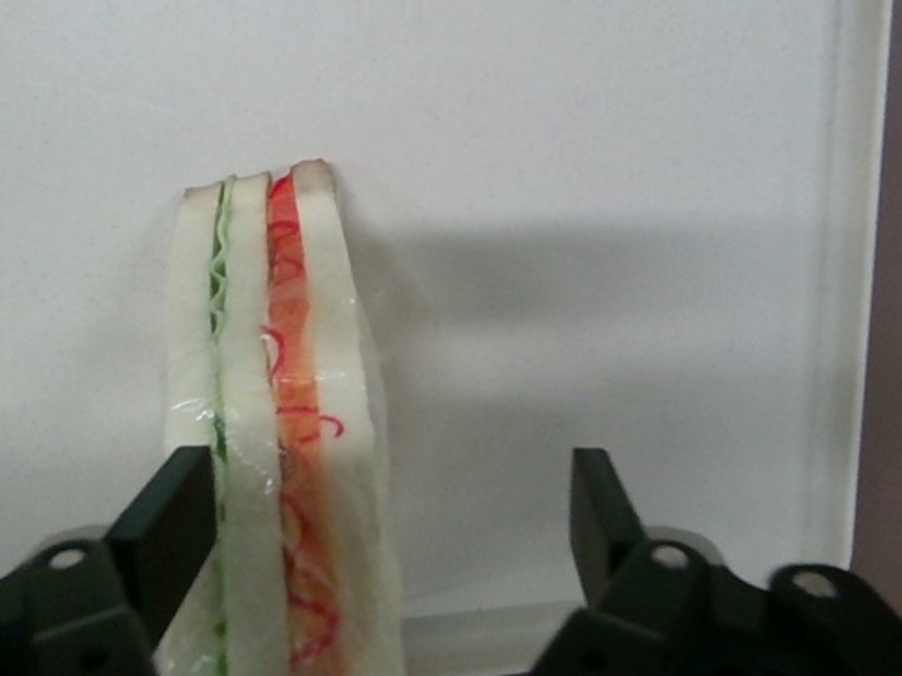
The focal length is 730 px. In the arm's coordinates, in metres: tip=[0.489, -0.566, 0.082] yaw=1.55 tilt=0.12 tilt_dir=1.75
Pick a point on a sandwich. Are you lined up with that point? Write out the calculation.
Sandwich: at (281, 436)
Where the gripper would land: (385, 363)
Offset right in the picture ~ -0.025 m
Offset up in the picture ~ 0.011 m, after correcting for the viewing angle (in raw pixels, the point is below the landing spot)
Picture right, in the arm's axes = (cos(yaw), sin(yaw)) = (cos(1.55), sin(1.55)) = (0.021, 1.000)
Picture up, in the arm's axes = (-sin(yaw), cos(yaw)) = (-1.000, 0.021)
Move = offset right * picture right + offset up * picture up = -0.025 * (0.021, 1.000) + 0.011 * (-1.000, 0.021) = (-0.012, -0.025) m
Goal = tip + move = (0.489, -0.566) + (-0.012, -0.025) = (0.477, -0.591) m
Length of the move = sqrt((-0.012)**2 + (-0.025)**2) = 0.028 m
Lined up (within 0.02 m)? 0.028 >= 0.02, so no
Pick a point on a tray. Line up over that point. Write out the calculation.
Tray: at (596, 62)
Where the gripper would land: (385, 363)
Offset right in the picture ~ 0.071 m
Offset up in the picture ~ 0.097 m
Picture right, in the arm's axes = (cos(yaw), sin(yaw)) = (cos(1.55), sin(1.55)) = (0.021, 1.000)
Picture up, in the arm's axes = (-sin(yaw), cos(yaw)) = (-1.000, 0.021)
Move = offset right * picture right + offset up * picture up = 0.071 * (0.021, 1.000) + 0.097 * (-1.000, 0.021) = (-0.096, 0.073) m
Goal = tip + move = (0.489, -0.566) + (-0.096, 0.073) = (0.393, -0.493) m
Length of the move = sqrt((-0.096)**2 + 0.073**2) = 0.121 m
Lined up already (within 0.02 m)? 0.121 >= 0.02, so no
